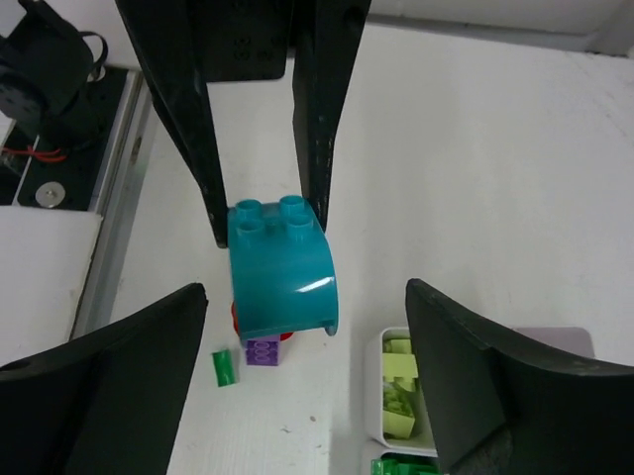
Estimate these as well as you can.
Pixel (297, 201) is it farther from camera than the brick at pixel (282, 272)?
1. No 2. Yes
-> 2
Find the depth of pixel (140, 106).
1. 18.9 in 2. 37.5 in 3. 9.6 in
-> 1
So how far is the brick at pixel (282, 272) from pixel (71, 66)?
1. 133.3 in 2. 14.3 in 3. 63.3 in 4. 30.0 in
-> 2
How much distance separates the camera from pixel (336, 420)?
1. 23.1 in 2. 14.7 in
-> 2
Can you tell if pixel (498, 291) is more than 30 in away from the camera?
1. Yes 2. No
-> 2
